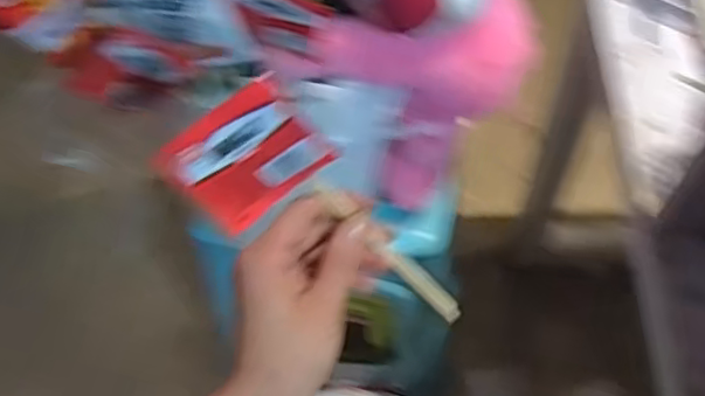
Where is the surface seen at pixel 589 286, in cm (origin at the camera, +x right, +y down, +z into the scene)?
(34.4, 12.9, 104.6)

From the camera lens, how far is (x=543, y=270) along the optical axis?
3.534 feet

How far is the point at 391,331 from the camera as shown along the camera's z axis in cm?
93.6

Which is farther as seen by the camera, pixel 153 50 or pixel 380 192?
pixel 380 192

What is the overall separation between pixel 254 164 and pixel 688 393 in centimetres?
35.8

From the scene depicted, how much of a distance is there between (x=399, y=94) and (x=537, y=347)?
621 millimetres

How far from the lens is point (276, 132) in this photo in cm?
35.9

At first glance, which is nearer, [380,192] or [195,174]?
[195,174]

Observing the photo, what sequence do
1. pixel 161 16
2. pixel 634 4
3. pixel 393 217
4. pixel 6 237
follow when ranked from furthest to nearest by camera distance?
pixel 6 237
pixel 393 217
pixel 634 4
pixel 161 16

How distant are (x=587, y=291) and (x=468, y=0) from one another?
2.149 feet

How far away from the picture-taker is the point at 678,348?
21.00 inches

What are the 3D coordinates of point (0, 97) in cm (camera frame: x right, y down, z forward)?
(-62.5, -17.7, 135.3)

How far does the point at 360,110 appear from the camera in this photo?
1.915 ft

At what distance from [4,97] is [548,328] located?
40.34 inches

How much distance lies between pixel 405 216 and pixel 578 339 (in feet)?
1.420

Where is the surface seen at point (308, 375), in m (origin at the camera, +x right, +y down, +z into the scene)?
(-0.022, 0.091, 0.372)

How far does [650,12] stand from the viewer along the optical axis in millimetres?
678

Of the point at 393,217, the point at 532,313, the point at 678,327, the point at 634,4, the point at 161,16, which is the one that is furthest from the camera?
the point at 532,313

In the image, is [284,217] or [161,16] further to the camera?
[161,16]

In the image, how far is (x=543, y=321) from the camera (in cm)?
107.7

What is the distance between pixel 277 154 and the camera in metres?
0.365

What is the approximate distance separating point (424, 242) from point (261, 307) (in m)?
0.420

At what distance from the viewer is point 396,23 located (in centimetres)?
51.3
